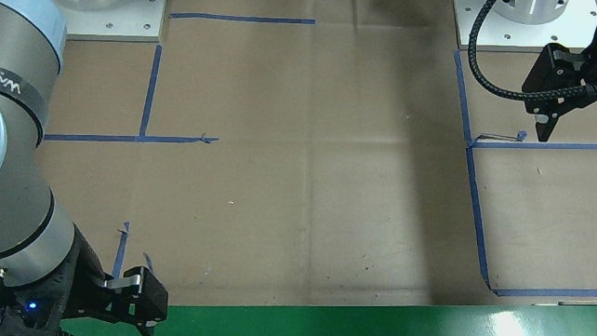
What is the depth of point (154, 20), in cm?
106.6
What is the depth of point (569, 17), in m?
1.094
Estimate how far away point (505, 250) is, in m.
0.899
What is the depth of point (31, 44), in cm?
46.2
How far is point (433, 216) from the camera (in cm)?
92.3
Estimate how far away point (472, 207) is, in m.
0.934
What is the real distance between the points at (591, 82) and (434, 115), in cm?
49.0
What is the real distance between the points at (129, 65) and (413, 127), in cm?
46.3
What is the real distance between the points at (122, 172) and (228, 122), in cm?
17.1
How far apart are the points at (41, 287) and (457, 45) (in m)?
0.786
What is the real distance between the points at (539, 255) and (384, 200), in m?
0.230
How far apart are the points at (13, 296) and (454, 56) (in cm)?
78.9
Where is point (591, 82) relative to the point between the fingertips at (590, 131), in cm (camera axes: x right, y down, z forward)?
-2.6, -3.3, -7.4
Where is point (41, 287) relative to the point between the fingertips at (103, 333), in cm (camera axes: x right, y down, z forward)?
1.1, -6.7, -14.8
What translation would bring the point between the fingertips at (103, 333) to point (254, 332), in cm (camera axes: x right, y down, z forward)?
13.2, 2.2, 11.0
